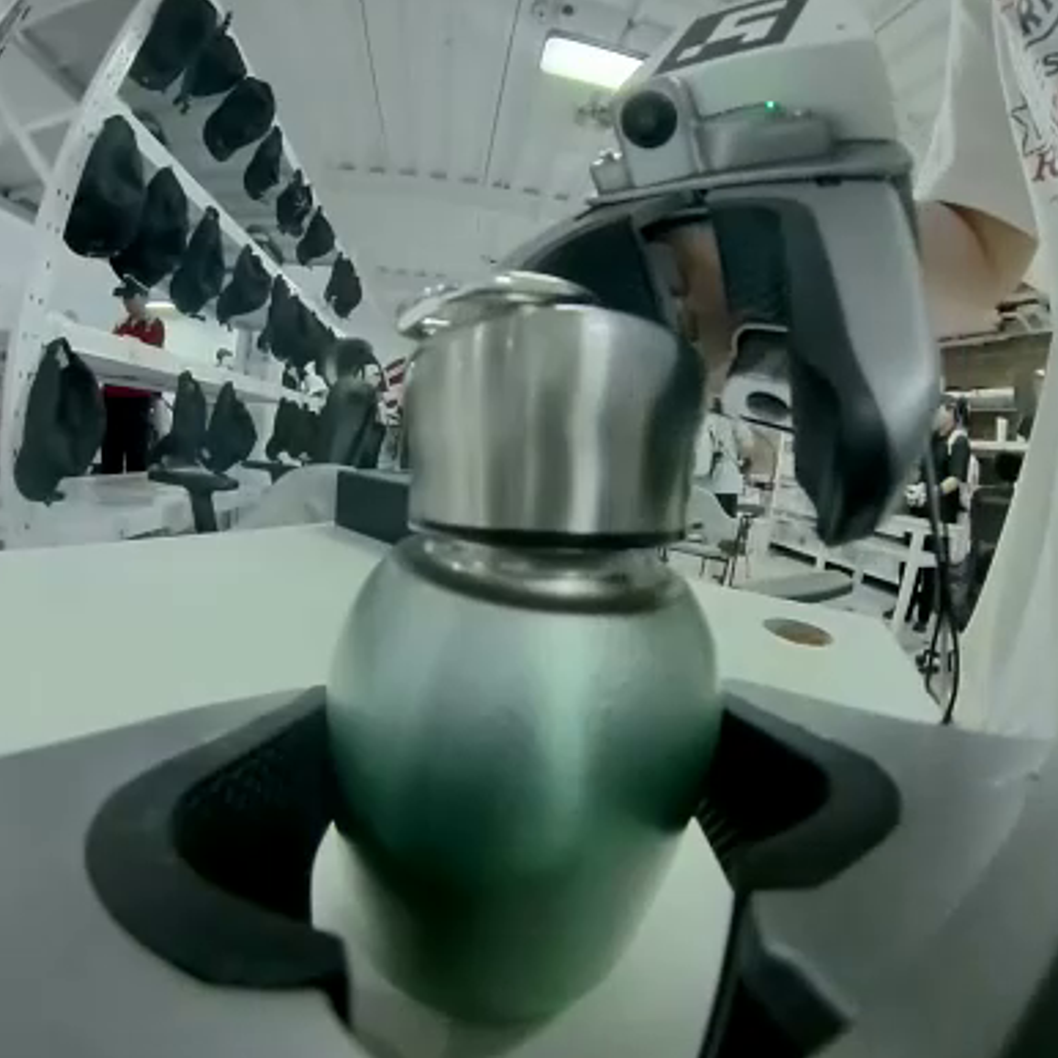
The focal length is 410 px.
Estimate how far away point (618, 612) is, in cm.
6.7
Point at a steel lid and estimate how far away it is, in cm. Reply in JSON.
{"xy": [552, 417], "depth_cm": 6.5}
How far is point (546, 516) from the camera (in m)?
0.066
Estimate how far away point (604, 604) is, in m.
0.067
